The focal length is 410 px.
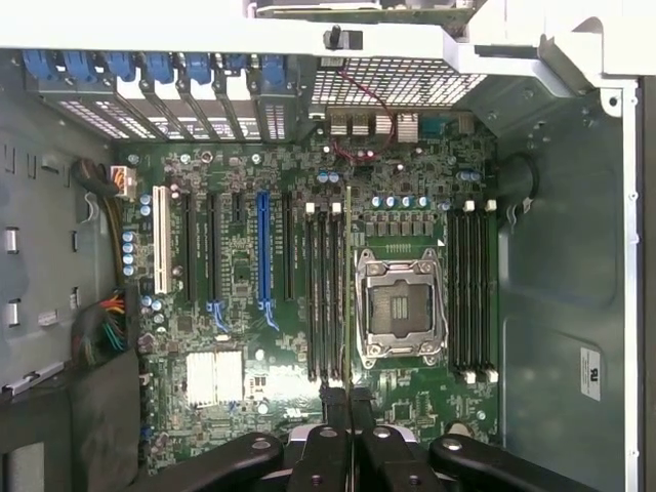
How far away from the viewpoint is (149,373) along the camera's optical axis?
0.33 meters

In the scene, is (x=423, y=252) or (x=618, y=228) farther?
(x=423, y=252)

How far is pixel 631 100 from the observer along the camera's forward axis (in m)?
0.21

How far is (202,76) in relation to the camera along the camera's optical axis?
0.22 metres

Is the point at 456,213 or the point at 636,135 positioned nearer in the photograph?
the point at 636,135

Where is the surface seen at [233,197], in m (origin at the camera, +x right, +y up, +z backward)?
(-0.077, 0.044, -0.331)

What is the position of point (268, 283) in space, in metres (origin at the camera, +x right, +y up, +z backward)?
(-0.050, -0.027, -0.339)

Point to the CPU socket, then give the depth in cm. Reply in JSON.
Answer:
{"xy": [400, 301], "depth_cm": 35.0}

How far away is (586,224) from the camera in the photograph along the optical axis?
0.25m

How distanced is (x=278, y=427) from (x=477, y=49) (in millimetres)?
315

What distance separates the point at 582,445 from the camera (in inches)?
9.94

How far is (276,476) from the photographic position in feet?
0.29

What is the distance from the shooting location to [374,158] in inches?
13.74

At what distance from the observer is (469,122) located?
0.33 meters

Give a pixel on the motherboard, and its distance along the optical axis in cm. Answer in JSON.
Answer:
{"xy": [420, 405], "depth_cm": 35.6}

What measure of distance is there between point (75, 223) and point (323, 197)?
18.6 cm

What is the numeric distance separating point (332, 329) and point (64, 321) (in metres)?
0.20

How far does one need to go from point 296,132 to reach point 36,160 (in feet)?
0.61

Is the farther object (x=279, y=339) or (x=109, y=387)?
(x=279, y=339)
